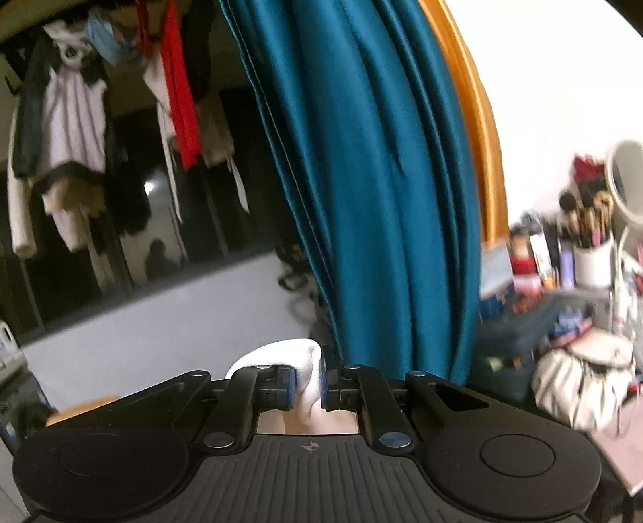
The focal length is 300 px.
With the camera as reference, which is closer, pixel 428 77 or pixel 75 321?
pixel 428 77

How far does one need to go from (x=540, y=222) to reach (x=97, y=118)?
1503 mm

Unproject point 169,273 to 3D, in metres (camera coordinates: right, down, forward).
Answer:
(-0.749, -0.039, 1.515)

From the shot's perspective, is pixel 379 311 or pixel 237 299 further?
pixel 237 299

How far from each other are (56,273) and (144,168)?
75.8 centimetres

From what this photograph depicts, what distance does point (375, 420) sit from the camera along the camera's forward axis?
6.5 cm

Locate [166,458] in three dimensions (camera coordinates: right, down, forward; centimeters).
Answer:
(-2.8, 3.5, 4.8)

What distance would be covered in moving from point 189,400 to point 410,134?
474 millimetres

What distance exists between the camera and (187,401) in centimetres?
7.1

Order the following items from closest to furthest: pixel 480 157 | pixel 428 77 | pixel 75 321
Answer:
pixel 428 77 < pixel 480 157 < pixel 75 321

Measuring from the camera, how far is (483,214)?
0.61m

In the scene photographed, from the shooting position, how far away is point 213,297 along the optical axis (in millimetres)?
1602

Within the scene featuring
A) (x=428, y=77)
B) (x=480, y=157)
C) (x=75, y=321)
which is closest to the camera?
(x=428, y=77)

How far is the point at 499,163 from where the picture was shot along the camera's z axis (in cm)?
58.8

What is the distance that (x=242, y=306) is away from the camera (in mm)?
1676

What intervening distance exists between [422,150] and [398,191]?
0.273 feet

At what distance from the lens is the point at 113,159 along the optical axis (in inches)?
48.94

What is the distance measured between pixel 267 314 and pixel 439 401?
1.71 metres

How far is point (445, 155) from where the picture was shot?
1.467ft

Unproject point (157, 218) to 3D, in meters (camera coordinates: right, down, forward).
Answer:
(-0.814, -0.336, 1.462)

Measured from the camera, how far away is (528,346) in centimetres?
45.5

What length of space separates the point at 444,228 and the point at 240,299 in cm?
136.3
